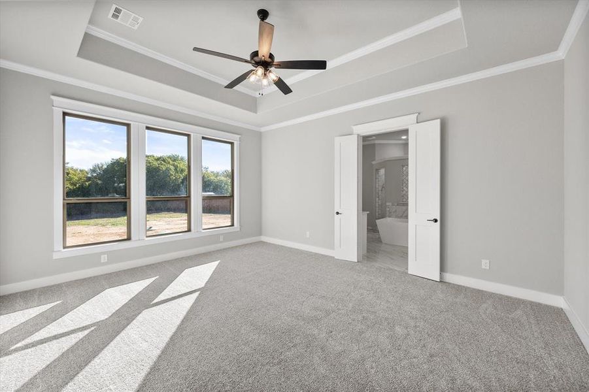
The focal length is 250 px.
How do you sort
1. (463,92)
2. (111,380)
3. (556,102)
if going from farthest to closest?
(463,92) > (556,102) > (111,380)

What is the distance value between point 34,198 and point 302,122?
14.5 feet

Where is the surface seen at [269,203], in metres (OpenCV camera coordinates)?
(-0.62, 0.18, 6.07)

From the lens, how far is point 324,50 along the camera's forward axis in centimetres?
340

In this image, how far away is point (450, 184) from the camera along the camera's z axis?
11.5 feet

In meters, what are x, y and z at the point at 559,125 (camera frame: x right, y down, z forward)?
(2.94, -0.78, 2.77)

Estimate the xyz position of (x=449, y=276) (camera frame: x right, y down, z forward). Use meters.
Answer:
(2.16, 1.12, 3.49)

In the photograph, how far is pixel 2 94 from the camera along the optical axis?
3006 millimetres

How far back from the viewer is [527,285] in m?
2.94

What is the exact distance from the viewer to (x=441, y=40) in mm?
2783

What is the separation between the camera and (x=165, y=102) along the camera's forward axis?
442cm

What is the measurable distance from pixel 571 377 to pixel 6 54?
605cm

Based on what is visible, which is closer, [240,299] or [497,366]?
[497,366]

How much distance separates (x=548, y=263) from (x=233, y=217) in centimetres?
521

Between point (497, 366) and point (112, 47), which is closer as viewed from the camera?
point (497, 366)

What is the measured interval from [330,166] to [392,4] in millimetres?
2787

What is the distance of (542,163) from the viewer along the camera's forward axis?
2865mm

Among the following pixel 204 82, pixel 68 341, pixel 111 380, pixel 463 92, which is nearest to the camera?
pixel 111 380

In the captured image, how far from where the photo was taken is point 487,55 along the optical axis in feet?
9.27

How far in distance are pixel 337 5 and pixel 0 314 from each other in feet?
15.4

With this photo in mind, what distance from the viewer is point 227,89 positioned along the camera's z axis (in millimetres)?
4434

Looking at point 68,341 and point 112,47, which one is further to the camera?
point 112,47

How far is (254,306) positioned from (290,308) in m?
0.40
